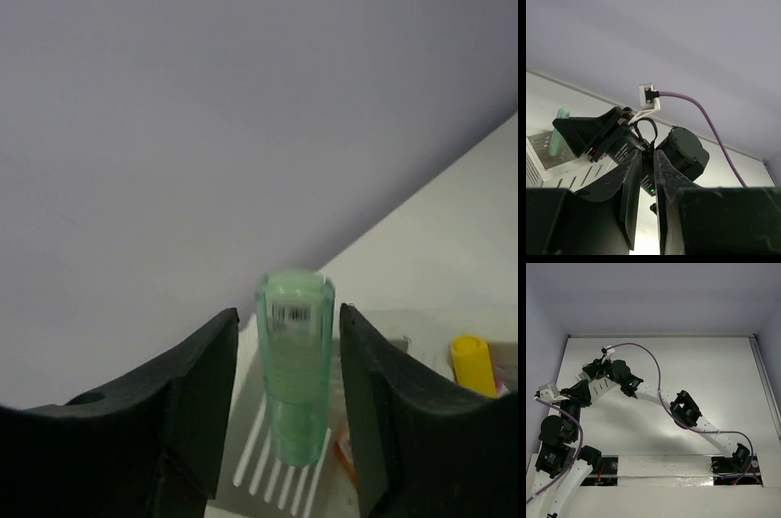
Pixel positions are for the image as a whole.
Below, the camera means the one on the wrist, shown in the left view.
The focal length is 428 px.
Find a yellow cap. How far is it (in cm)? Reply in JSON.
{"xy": [471, 364], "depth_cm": 14.6}
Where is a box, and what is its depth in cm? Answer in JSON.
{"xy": [269, 466], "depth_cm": 19.5}
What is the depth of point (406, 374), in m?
0.087
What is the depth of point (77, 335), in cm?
35.8
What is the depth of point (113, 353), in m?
0.379
